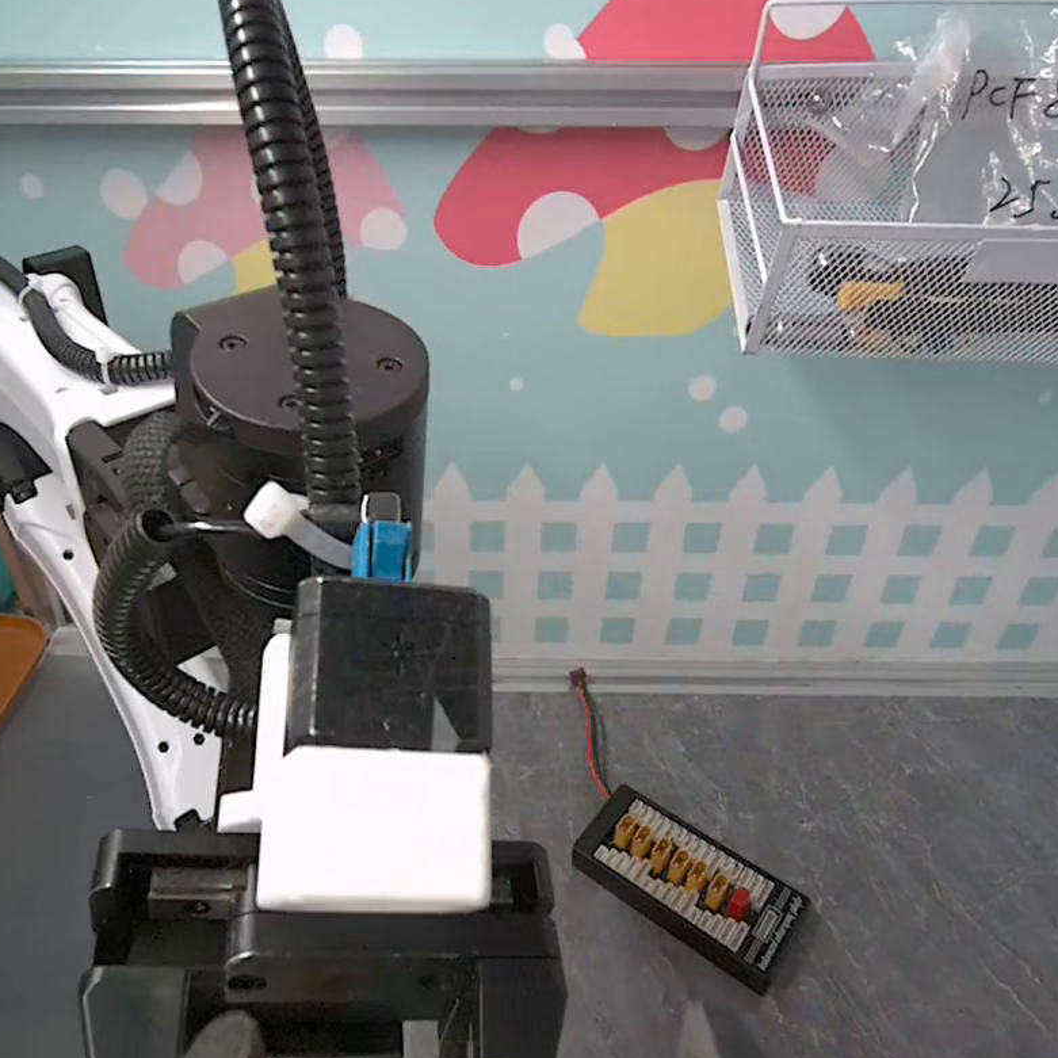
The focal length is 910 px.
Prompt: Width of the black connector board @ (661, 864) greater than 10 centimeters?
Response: No

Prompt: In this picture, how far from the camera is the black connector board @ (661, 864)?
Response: 61.3 centimeters

